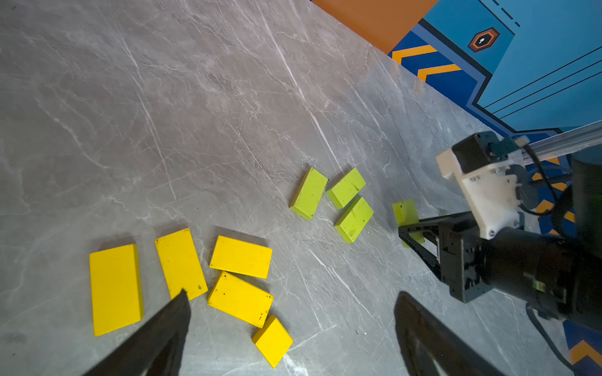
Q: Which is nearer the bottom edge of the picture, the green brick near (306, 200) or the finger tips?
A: the finger tips
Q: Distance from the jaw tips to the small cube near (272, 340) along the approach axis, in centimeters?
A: about 6.0 centimeters
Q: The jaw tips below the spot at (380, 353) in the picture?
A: no
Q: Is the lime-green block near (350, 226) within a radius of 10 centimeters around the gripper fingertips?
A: no
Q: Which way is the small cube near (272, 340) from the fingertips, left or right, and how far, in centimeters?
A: left 2.1 centimeters
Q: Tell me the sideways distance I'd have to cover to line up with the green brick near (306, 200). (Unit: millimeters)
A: right 15 millimeters
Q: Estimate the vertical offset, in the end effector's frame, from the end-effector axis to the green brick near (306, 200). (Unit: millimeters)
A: down 49 millimeters
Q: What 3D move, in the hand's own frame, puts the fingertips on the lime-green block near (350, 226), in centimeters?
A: right 7.6 centimeters, down 8.8 centimeters, forward 16.9 centimeters
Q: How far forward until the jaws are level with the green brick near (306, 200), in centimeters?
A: about 16.8 centimeters
